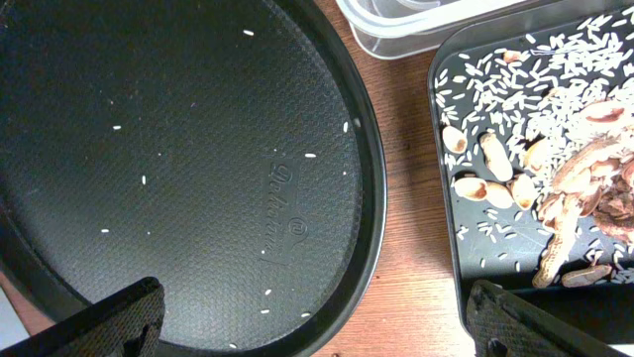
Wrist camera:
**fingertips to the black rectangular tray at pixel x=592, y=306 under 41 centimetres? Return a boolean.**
True

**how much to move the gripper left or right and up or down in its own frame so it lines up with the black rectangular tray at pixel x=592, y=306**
Right 17.6 centimetres, down 8.8 centimetres

